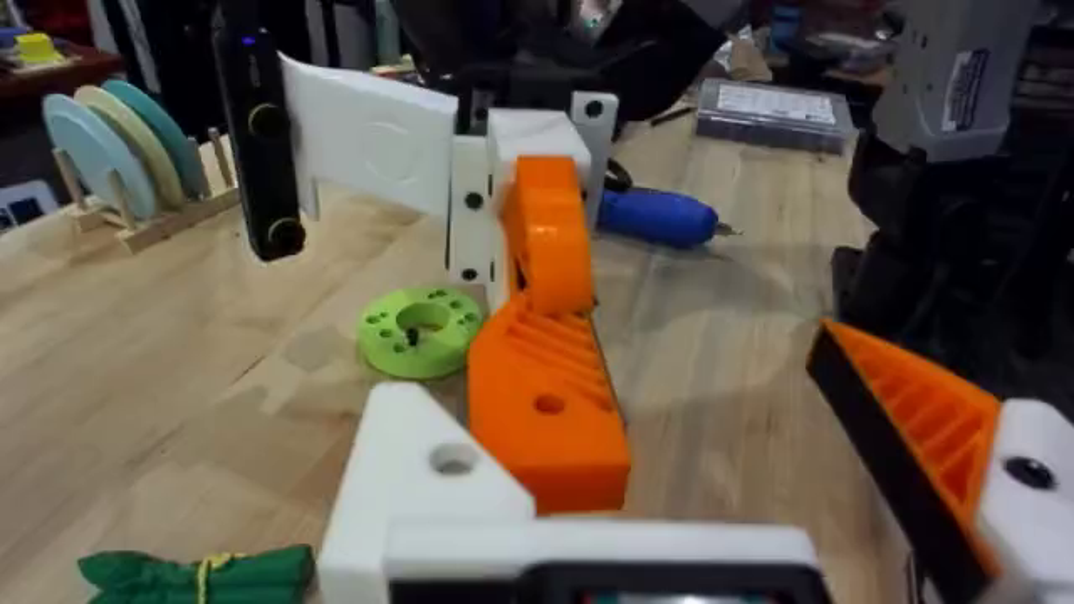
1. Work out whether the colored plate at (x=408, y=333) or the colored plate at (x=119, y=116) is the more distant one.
the colored plate at (x=119, y=116)
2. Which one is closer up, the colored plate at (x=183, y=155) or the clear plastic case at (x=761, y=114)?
the colored plate
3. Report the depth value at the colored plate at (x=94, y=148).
49.4 cm
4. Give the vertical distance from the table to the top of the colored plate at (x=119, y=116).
11.8 cm
